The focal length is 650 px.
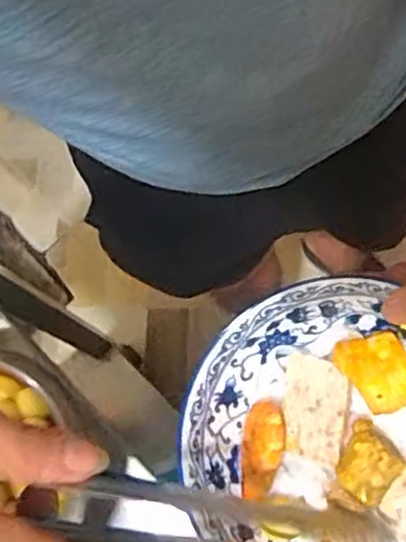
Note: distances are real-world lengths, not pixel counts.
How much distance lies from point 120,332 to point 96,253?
18.4 cm

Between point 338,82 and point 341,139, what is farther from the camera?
point 341,139

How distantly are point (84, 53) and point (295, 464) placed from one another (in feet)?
0.786

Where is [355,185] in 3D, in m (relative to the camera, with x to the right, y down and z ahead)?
(0.260, -0.143, 1.072)

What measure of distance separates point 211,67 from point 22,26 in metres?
0.084

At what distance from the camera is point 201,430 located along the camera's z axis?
36.2 centimetres

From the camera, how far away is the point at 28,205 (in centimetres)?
147.4

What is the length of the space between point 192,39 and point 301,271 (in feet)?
3.393

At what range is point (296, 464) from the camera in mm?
364

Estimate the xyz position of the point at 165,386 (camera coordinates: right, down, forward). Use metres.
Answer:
(-0.068, 0.228, 1.304)

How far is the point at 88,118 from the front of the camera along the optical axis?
1.091 ft

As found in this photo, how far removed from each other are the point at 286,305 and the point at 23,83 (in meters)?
0.172

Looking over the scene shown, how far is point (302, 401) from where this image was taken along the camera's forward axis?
0.361 meters

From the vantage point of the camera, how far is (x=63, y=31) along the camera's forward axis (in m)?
0.261

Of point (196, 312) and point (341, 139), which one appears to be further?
point (196, 312)

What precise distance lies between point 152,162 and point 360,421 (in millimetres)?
185

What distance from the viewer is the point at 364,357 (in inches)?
13.77

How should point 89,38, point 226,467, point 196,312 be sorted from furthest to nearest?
point 196,312 > point 226,467 > point 89,38

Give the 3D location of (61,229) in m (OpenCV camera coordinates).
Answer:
(-0.296, -0.088, 1.452)

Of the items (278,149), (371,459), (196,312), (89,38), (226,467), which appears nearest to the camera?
(89,38)

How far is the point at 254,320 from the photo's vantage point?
36.2cm

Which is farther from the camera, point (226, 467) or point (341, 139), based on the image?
point (341, 139)

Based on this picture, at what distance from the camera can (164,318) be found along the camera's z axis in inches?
52.60
